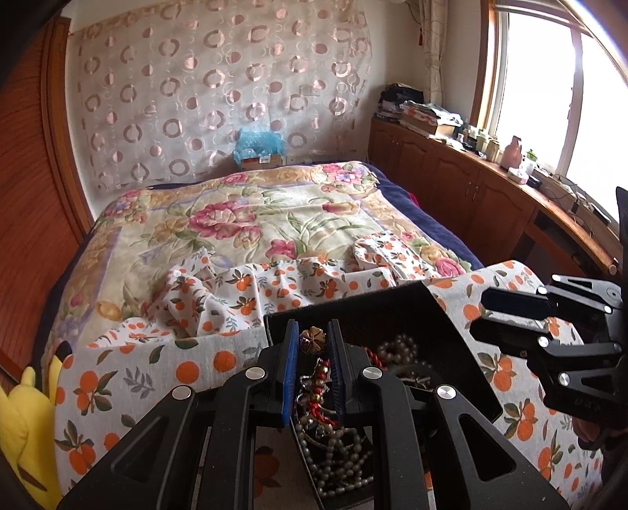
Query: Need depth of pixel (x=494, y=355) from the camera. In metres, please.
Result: 0.187 m.
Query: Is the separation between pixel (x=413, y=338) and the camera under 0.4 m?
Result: Yes.
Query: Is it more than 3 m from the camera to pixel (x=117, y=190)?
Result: No.
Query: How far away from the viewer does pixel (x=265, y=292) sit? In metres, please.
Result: 0.582 m.
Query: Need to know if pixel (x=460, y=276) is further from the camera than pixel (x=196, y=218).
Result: No.
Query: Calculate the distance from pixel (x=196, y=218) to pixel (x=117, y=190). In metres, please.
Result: 1.280 m.
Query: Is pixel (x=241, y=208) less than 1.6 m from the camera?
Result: Yes.
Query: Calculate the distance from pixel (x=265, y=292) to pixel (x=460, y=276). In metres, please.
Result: 0.440 m.
